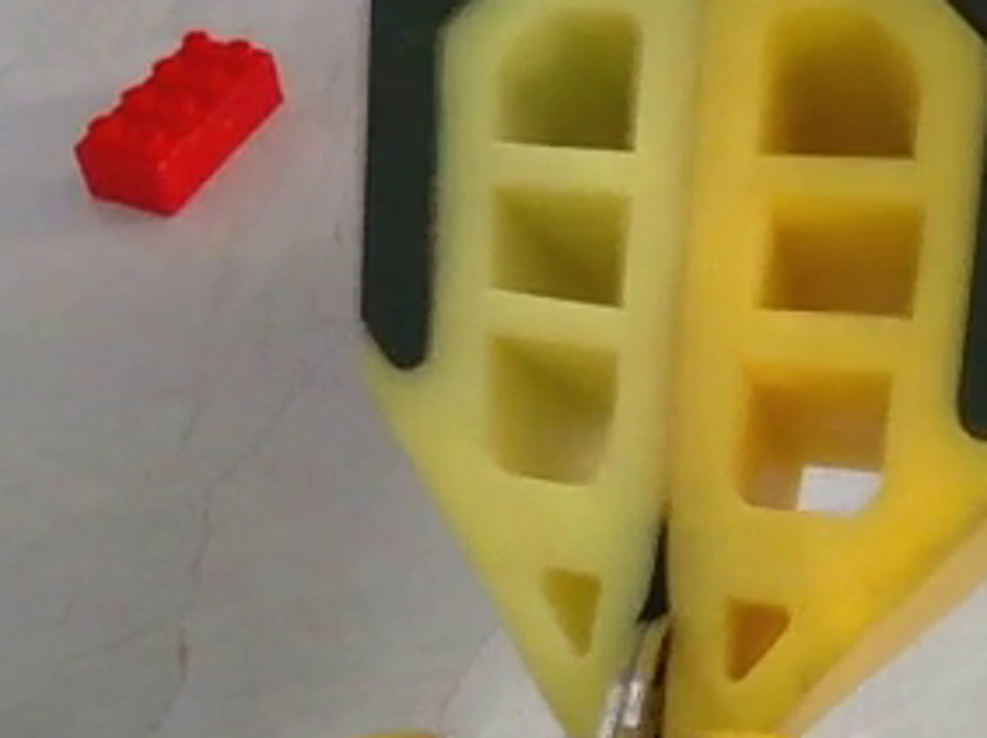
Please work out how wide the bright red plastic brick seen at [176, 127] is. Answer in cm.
3.3 cm.
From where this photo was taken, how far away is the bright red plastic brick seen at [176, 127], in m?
0.409 m.
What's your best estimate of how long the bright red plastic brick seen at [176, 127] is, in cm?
6.7 cm.
